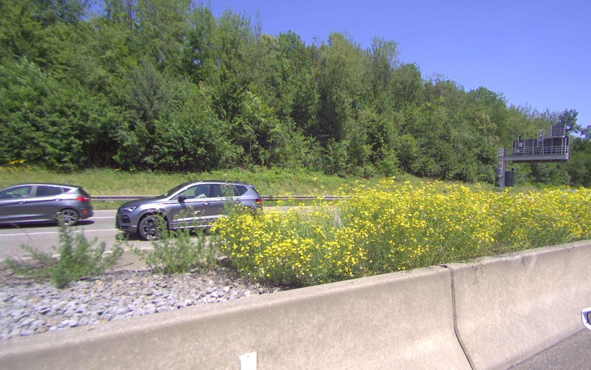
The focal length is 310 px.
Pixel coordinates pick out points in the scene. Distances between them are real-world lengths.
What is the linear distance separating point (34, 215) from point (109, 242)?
15.8 feet

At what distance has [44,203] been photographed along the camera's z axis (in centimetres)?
1039

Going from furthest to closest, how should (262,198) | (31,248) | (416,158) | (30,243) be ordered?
(416,158)
(262,198)
(30,243)
(31,248)

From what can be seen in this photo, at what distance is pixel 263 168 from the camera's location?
3171 cm

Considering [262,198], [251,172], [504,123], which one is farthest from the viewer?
[504,123]

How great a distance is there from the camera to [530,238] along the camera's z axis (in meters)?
3.65

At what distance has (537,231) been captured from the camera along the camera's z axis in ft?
12.1

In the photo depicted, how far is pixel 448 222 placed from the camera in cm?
289

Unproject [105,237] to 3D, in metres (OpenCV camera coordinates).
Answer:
(-5.09, 1.35, 8.31)

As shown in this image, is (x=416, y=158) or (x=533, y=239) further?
(x=416, y=158)

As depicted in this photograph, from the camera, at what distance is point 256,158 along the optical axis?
3676 centimetres

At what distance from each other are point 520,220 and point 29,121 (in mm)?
28858

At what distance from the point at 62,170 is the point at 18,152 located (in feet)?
11.0

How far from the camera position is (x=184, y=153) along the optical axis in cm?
2612

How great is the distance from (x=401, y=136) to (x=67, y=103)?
4117 cm

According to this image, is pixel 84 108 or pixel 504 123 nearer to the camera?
pixel 84 108

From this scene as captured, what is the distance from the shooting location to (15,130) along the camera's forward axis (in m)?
22.6

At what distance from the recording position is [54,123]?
2230 centimetres

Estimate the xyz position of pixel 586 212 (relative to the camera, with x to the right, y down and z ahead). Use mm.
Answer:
(4235, 388, 4494)

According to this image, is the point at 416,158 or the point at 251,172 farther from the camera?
the point at 416,158

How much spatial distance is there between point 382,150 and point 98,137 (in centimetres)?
3233

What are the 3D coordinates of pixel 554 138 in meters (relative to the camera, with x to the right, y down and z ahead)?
(37.14, -6.40, 44.47)

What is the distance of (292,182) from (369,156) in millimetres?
20970
